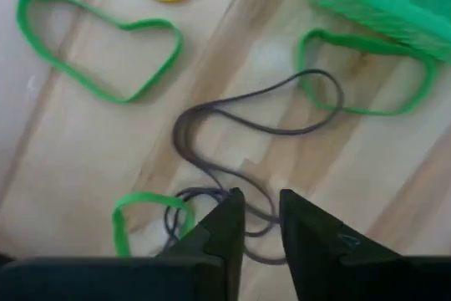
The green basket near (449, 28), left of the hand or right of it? right
